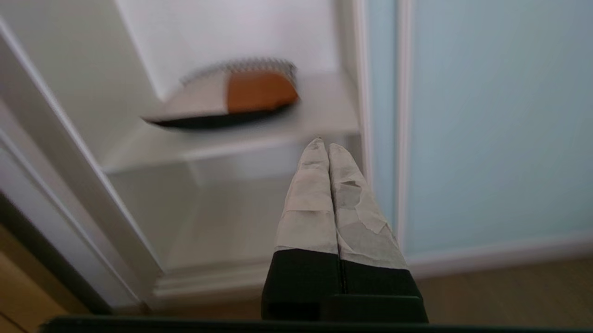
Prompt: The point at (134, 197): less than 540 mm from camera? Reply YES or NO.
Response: NO

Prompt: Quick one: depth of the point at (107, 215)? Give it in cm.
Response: Somewhere near 79.2 cm.

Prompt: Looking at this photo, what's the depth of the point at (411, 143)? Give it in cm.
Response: Roughly 72.1 cm.

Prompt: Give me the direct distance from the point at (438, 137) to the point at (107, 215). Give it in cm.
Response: They're about 88.0 cm apart.

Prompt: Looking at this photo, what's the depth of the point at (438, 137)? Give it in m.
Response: Roughly 0.716 m from the viewpoint.

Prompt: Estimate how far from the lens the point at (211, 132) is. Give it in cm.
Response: Estimated at 86.2 cm.

